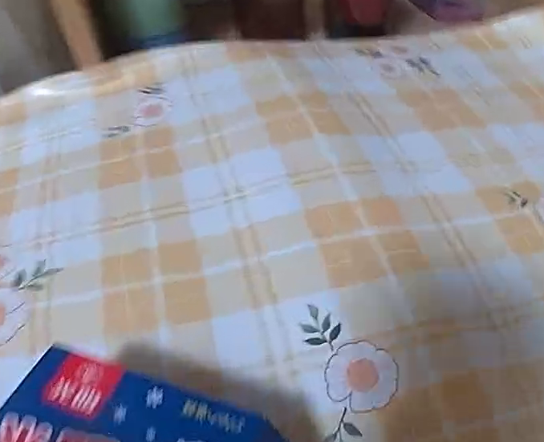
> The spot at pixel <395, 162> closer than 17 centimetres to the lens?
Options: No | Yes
No
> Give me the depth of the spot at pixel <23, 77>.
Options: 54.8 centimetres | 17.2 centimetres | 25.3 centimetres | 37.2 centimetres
37.2 centimetres
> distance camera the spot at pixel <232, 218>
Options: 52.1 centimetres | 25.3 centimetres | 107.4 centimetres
25.3 centimetres
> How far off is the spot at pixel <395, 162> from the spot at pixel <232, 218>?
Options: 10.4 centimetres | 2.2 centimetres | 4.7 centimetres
10.4 centimetres
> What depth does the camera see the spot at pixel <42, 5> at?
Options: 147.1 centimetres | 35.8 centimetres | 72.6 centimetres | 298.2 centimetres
35.8 centimetres
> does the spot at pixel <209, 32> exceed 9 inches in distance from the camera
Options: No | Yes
Yes
